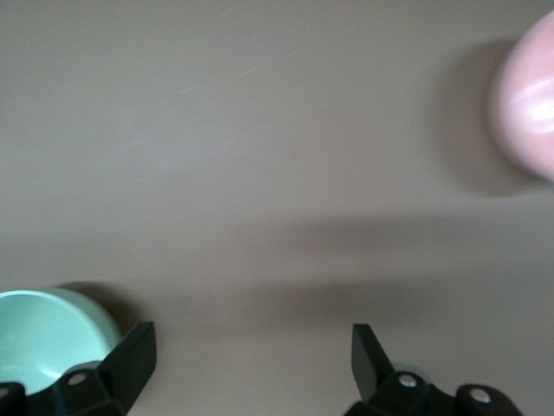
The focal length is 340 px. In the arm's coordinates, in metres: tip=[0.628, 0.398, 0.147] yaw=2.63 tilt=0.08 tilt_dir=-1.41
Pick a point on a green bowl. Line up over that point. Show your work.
Green bowl: at (54, 329)
Where the gripper would land: (273, 265)
Gap right in the picture ~ -0.212 m
Gap up in the picture ~ -0.063 m
Picture right, in the arm's axes = (cos(yaw), sin(yaw)) = (cos(2.63), sin(2.63)) = (-0.872, 0.490)
Picture up, in the arm's axes = (-sin(yaw), cos(yaw)) = (-0.490, -0.872)
Move = gap right * picture right + gap up * picture up = -0.212 * (-0.872, 0.490) + (-0.063) * (-0.490, -0.872) = (0.216, -0.049) m
Target = tip + move = (0.628, 0.398) + (0.216, -0.049) = (0.844, 0.349) m
Length of the move = sqrt(0.216**2 + (-0.049)**2) = 0.221 m
Lined up before moving (within 0.02 m)? 0.221 >= 0.02, so no
